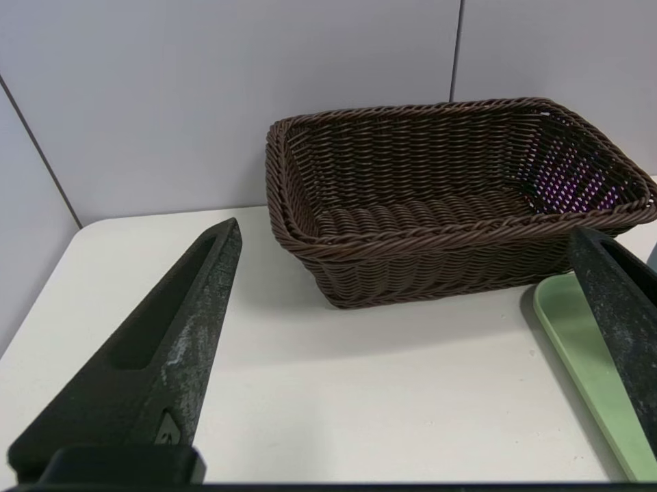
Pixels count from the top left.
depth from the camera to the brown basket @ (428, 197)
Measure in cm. Roughly 48.0 cm from the viewpoint.
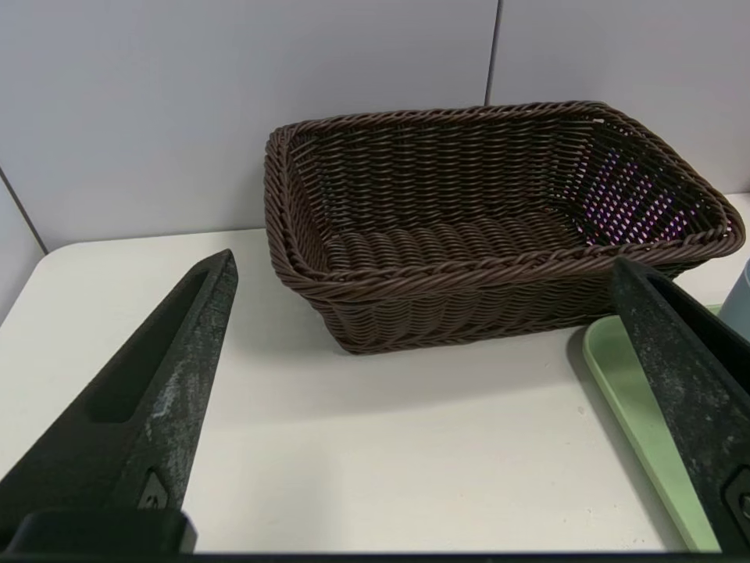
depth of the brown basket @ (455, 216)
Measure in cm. Roughly 46.1 cm from the viewpoint.
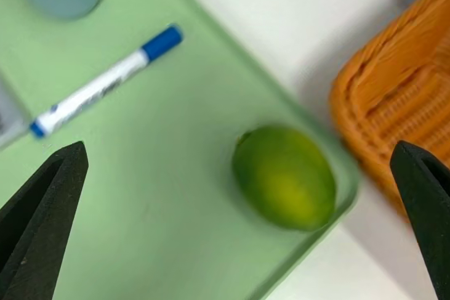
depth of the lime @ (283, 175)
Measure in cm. Roughly 26.4 cm from the viewpoint.
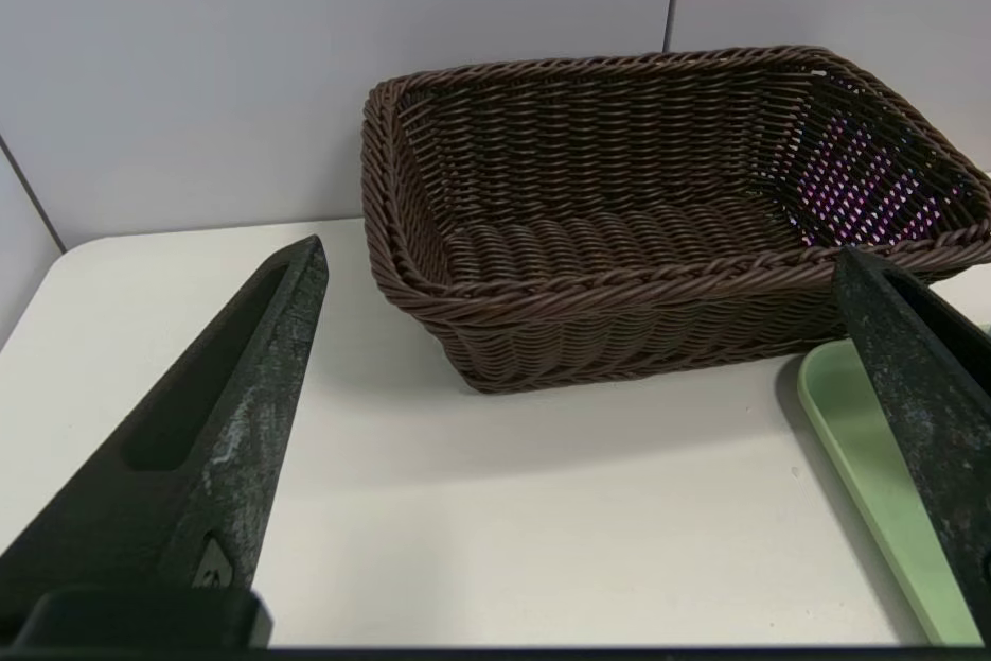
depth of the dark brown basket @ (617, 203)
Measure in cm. Roughly 45.8 cm from the viewpoint.
